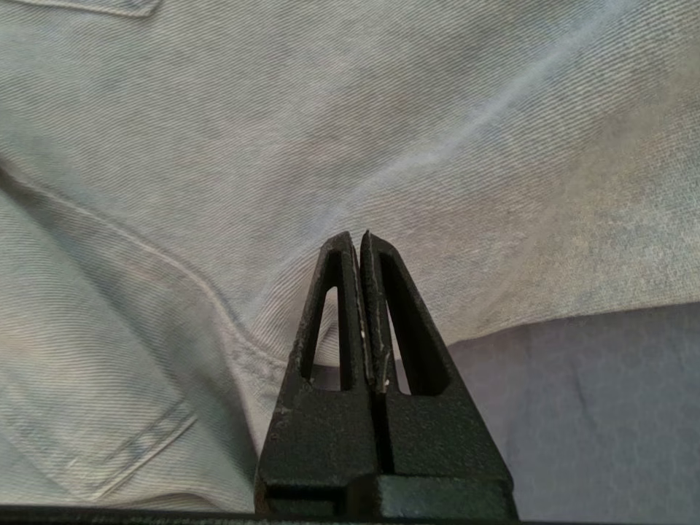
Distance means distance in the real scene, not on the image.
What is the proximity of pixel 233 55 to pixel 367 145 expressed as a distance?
0.07m

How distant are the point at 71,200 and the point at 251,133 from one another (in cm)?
8.5

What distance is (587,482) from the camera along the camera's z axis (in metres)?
0.19

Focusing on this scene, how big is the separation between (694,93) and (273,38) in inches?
5.97

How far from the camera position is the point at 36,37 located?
0.21 metres

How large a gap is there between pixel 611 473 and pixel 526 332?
6.2cm

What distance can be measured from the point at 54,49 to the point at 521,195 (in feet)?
0.71

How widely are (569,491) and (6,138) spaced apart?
0.908 feet

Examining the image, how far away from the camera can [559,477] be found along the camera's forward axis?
0.19m

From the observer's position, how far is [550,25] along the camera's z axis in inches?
6.21

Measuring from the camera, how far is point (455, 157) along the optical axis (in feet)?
0.53

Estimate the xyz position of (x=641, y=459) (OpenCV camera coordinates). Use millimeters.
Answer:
(109, 74, 183)

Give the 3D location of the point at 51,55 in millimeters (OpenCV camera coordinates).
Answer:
(-141, -98, 209)

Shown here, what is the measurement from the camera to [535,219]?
161mm

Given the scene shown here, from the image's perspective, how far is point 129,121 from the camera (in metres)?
0.20

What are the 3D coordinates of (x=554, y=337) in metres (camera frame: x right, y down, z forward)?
(0.079, 0.029, 0.187)

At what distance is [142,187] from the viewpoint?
0.20m

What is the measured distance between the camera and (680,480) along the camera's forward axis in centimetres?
18.0
